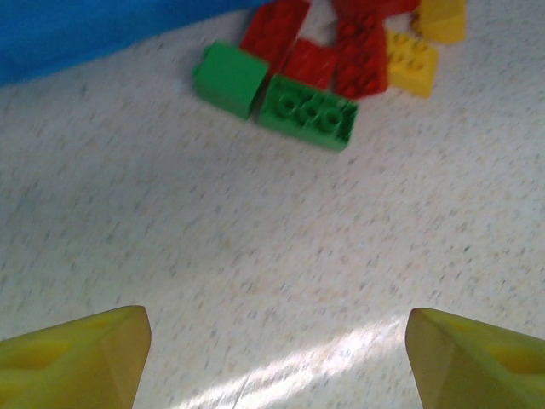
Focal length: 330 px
**Question:** To avoid crossing, the arm entering from the image's left edge should take which object, the red plastic brick at (271,34) or the yellow brick at (413,59)? Format: JSON
**Answer:** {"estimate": "the red plastic brick"}

**Question:** An arrow in the image starts at the yellow brick at (413,59) and ends at the red plastic brick at (271,34). Ignoring vertical movement, which way does it point, right or left? Format: JSON
**Answer:** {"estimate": "left"}

